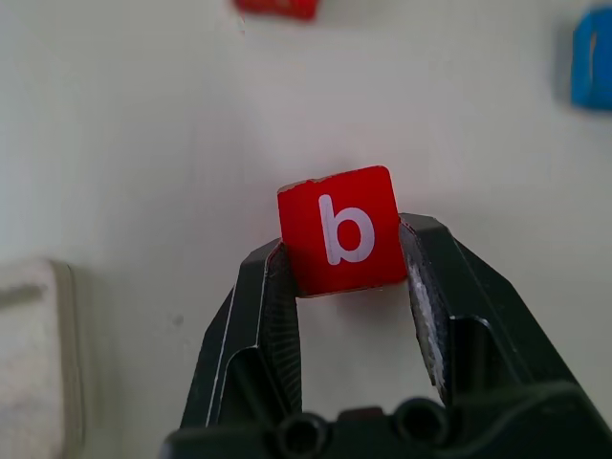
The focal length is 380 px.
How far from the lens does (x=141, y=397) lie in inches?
4.18

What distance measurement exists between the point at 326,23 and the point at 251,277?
101mm

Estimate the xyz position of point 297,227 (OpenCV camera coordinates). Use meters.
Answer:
(-0.001, -0.001, 0.105)

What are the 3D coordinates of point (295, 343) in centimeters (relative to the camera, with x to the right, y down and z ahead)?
(-0.1, 2.7, 8.8)

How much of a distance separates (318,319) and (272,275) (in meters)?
0.020

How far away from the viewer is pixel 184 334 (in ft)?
0.357

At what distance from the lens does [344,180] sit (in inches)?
4.06

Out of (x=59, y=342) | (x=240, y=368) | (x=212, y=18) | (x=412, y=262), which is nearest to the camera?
(x=240, y=368)

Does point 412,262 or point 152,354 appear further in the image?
point 152,354

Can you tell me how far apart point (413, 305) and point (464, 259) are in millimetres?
22

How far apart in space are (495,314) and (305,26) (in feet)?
0.382

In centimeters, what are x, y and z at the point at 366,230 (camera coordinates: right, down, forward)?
(1.7, 0.0, 10.0)

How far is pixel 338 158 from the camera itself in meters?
0.115

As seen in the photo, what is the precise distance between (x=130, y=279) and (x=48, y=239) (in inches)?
1.16

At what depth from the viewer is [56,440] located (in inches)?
4.02

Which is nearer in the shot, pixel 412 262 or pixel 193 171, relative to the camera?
pixel 412 262

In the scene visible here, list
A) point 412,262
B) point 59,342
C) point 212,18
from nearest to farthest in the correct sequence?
point 412,262, point 59,342, point 212,18

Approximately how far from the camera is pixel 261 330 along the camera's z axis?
6.8 cm

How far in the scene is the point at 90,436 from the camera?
0.103 m

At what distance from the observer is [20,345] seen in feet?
0.348

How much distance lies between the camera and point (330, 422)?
0.061 meters

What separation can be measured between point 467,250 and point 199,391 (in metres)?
0.056

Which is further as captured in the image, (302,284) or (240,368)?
(302,284)
